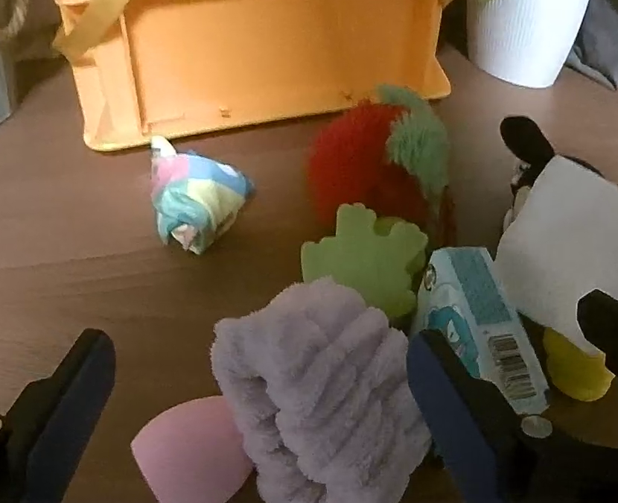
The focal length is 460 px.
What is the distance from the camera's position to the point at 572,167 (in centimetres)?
18.2

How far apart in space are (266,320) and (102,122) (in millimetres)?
211

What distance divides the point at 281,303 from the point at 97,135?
7.83 inches

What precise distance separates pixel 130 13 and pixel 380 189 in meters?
0.172

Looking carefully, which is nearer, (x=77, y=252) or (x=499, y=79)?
(x=77, y=252)

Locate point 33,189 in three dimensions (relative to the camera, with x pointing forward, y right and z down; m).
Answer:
(0.258, -0.179, -0.038)

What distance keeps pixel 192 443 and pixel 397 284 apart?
0.101m

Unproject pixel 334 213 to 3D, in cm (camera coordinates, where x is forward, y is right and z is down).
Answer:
(22.2, 1.3, -1.8)

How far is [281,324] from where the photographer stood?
12.5 centimetres

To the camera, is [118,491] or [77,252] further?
[77,252]

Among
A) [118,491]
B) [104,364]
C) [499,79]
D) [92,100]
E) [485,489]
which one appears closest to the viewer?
[485,489]

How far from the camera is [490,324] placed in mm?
147

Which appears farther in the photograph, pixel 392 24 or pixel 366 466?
pixel 392 24

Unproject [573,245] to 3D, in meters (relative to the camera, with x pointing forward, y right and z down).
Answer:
(0.162, 0.106, 0.000)

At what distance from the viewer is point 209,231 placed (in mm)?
216

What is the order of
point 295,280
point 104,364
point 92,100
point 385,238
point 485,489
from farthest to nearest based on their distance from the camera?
1. point 92,100
2. point 295,280
3. point 385,238
4. point 104,364
5. point 485,489

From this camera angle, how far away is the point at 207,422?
0.138 meters

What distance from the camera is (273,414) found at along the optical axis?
0.414ft

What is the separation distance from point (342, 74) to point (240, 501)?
0.908 feet

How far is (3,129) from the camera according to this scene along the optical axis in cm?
31.0

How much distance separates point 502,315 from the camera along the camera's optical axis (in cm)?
14.9

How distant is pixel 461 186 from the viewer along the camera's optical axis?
0.929ft

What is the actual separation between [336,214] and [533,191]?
95mm
